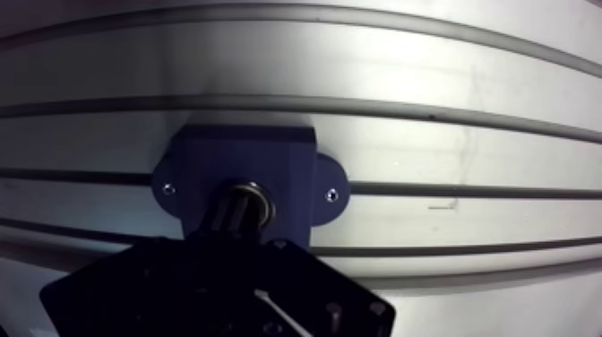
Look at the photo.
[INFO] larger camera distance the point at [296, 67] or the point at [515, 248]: The point at [515, 248]
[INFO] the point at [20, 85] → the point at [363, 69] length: 22.5 centimeters
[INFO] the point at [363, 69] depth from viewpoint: 17.4 centimeters
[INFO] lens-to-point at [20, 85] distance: 17.1 centimeters
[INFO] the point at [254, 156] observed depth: 17.2 centimeters
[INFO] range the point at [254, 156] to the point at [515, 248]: 22.0 centimeters
